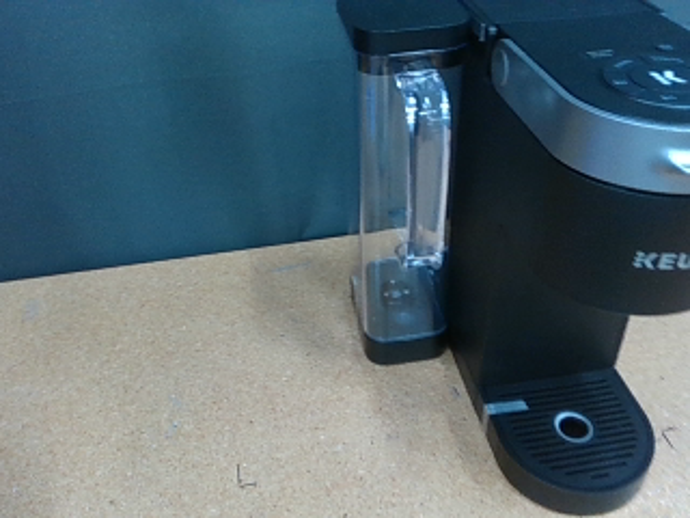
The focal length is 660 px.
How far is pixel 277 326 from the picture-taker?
0.649 m

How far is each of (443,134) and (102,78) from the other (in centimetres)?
37.7

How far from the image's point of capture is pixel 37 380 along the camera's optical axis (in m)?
0.602

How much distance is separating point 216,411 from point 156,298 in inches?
6.83

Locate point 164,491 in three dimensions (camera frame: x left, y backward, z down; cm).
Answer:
(14.5, -50.7, 17.7)

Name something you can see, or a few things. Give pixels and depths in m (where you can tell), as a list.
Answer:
- machine (572, 195): 0.345 m
- clear water tank (406, 195)

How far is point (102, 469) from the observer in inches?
20.63

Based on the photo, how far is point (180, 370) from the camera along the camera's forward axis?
0.606 m

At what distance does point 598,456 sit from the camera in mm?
487

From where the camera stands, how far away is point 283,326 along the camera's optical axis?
649 millimetres

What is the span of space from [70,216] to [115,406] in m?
0.234

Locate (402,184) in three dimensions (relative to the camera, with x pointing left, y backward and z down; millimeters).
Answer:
(-34, -485, -54)

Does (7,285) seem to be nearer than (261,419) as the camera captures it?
No

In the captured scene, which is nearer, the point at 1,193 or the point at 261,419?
the point at 261,419

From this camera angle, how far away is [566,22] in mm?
420

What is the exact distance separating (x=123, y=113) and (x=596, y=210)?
489mm

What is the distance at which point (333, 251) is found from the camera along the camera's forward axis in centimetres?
74.7

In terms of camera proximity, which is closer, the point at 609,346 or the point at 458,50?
the point at 458,50
